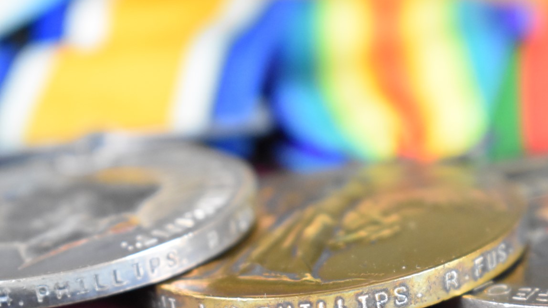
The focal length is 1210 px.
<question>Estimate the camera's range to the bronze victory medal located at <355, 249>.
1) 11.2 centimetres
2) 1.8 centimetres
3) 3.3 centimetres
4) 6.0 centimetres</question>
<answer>1</answer>
